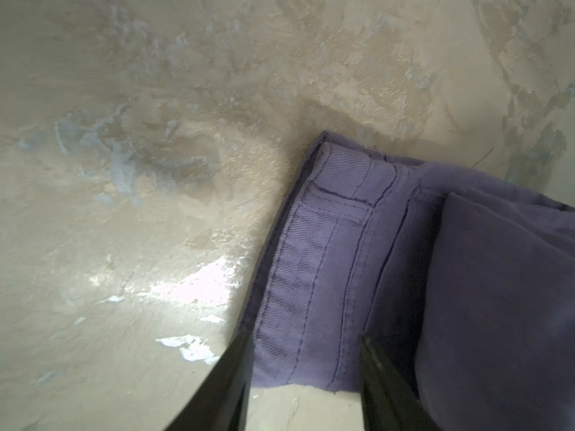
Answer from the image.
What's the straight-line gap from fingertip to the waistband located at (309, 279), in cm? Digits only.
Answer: 7
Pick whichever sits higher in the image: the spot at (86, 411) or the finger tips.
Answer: the finger tips
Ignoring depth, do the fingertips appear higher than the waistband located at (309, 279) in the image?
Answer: no
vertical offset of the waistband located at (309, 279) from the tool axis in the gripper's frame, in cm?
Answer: 3 down
